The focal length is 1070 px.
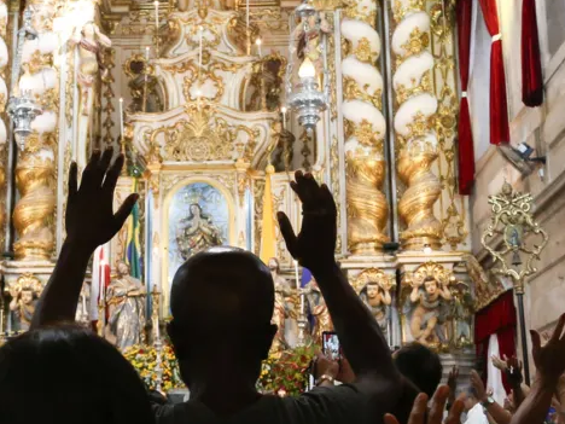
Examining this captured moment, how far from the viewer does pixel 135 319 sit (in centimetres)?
1430

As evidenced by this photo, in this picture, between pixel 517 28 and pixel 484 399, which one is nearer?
pixel 484 399

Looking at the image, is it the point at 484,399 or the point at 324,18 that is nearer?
the point at 484,399

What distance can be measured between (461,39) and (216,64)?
4.06 metres

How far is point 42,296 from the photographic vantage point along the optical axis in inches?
83.9

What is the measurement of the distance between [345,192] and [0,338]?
16.5ft

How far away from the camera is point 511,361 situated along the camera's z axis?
11.9ft

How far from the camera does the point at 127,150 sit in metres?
16.3

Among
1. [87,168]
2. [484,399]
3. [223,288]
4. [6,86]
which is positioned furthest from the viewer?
[6,86]

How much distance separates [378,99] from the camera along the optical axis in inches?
590

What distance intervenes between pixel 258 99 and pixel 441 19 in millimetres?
3310

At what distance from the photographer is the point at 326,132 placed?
15.2 meters

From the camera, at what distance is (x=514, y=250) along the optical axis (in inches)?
329

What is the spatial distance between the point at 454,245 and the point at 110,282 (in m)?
4.65

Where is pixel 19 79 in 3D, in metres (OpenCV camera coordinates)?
(-3.36, -1.70, 13.48)

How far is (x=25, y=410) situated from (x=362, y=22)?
1443 centimetres

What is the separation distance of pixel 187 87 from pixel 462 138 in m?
4.58

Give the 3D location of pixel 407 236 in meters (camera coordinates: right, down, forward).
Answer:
(1.64, 0.32, 14.34)

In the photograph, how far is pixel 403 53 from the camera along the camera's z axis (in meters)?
14.8

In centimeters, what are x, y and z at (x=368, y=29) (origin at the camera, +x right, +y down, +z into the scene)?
(121, -257, 1523)

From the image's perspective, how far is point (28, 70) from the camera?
47.8 ft

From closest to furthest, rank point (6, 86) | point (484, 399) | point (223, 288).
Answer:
point (223, 288) → point (484, 399) → point (6, 86)

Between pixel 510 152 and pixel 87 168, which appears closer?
pixel 87 168
